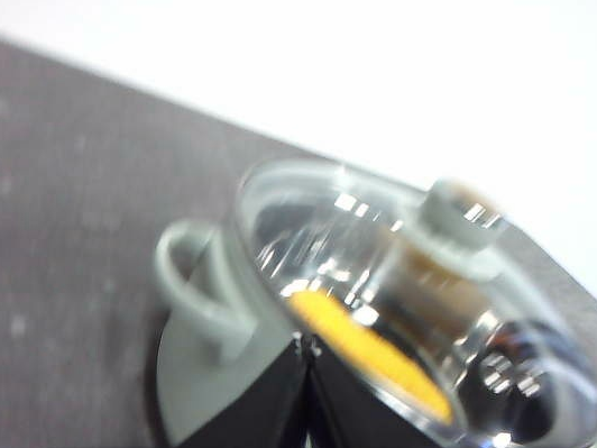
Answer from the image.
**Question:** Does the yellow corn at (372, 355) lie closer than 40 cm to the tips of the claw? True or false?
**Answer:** True.

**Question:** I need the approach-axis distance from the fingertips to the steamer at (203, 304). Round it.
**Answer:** 9 cm.

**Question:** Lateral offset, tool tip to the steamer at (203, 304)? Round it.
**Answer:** 5 cm to the left.

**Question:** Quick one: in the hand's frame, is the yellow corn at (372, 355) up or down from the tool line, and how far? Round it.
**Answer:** 10 cm down.

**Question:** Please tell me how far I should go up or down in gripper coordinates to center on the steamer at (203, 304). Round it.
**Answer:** 3 cm down.

